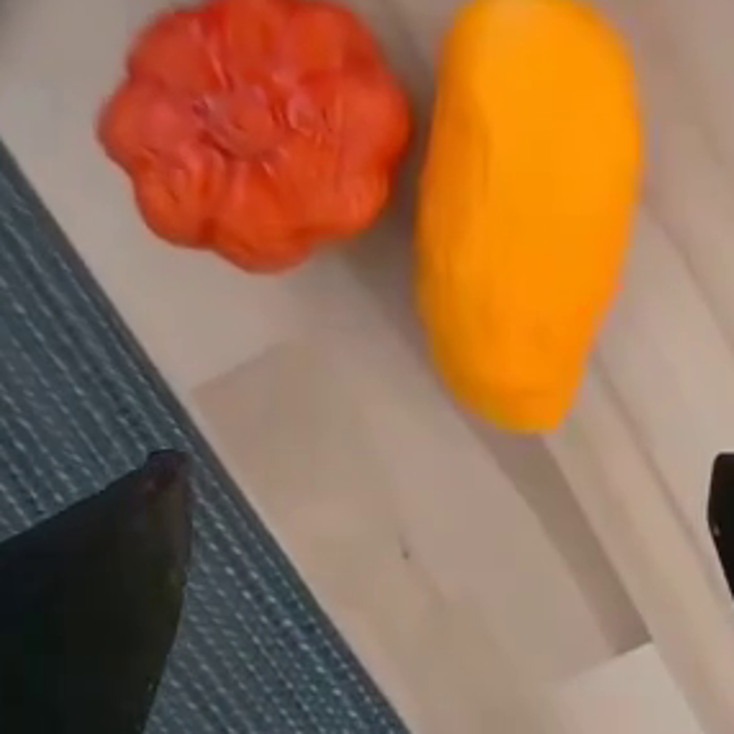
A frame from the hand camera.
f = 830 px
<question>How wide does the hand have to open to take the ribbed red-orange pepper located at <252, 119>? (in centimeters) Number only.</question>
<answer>7.1</answer>
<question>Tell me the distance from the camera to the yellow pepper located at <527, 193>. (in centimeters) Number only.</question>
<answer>20.6</answer>
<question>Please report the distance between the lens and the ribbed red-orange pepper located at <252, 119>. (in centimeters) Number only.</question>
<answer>19.9</answer>
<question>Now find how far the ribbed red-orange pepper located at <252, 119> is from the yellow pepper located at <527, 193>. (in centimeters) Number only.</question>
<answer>6.9</answer>
